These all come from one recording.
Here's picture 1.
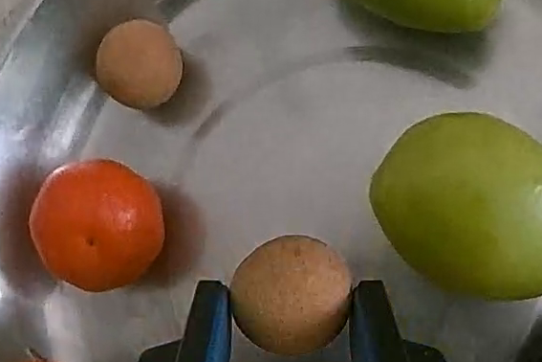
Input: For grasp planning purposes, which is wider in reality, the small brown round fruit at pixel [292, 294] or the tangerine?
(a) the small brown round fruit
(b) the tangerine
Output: b
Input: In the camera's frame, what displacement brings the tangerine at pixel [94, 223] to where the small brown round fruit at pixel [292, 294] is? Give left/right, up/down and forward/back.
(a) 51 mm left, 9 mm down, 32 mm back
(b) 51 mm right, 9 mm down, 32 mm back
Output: b
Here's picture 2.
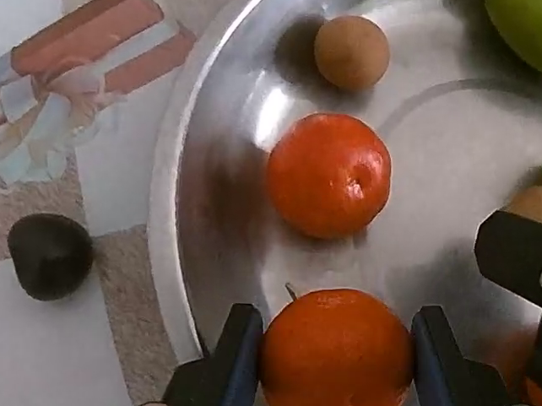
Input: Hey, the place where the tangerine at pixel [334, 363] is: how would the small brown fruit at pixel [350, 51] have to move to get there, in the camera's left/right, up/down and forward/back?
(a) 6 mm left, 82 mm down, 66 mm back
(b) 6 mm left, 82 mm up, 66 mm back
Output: a
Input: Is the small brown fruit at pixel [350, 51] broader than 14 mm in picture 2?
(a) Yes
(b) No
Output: a
